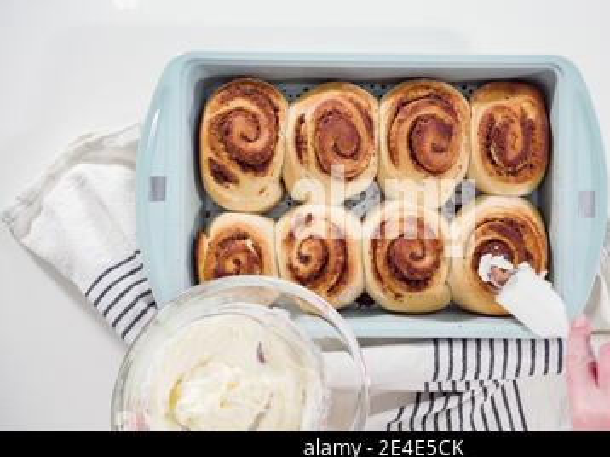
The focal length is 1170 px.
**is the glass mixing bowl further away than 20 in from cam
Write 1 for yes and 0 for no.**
1

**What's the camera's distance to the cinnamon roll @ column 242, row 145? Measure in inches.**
39.0 in

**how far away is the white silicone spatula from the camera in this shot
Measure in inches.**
38.0 in

